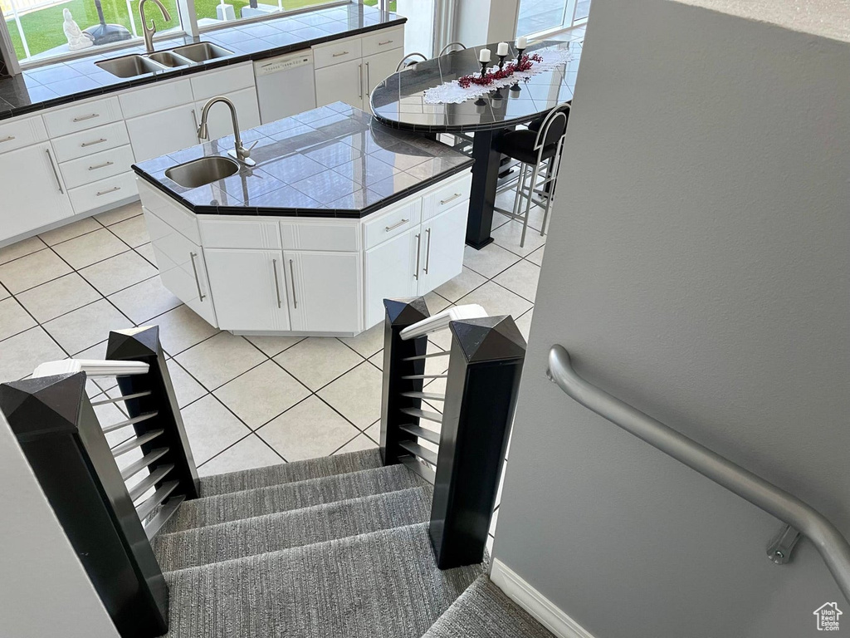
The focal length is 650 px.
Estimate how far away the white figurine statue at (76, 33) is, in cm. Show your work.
Endpoints: (62, 10), (92, 46)
Real size: about 33.5 cm
Size in the image = sqrt((92 - 62)^2 + (46 - 10)^2) = 47 px
Distance = focal length * real size / size in the image = 650 * 33.5 / 47 = 463.3 cm
